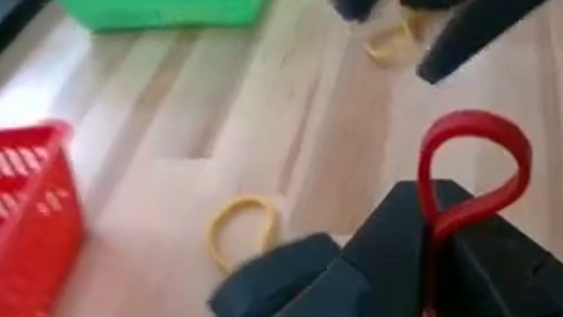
Estimate the camera's range to the surface at [115, 59]. Answer in a sentence.
Seen from the camera, the surface at [115, 59] lies at a depth of 402 mm.
Pick the nearer of the surface at [312, 26] and the surface at [63, 164]. Answer in a sentence.
Between the surface at [312, 26] and the surface at [63, 164], the one closer to the camera is the surface at [63, 164].
Based on this photo, what's the distance between the surface at [248, 21] and the surface at [115, 59]? Answer in a sentence.
The estimated distance from the surface at [115, 59] to the surface at [248, 21] is 89 mm.
Is the surface at [107, 220] more than 200 mm from where the picture was taken? Reply YES or NO.
YES
Find the depth of the surface at [248, 21]. Answer in a sentence.
Relative to the camera, the surface at [248, 21] sits at a depth of 395 mm.
Checking: how far is the surface at [333, 246] from my camera right now? Answer in a sentence.
The surface at [333, 246] has a depth from the camera of 249 mm.
The surface at [272, 201] — depth? Answer in a sentence.
In this image, the depth of the surface at [272, 201] is roughly 288 mm.
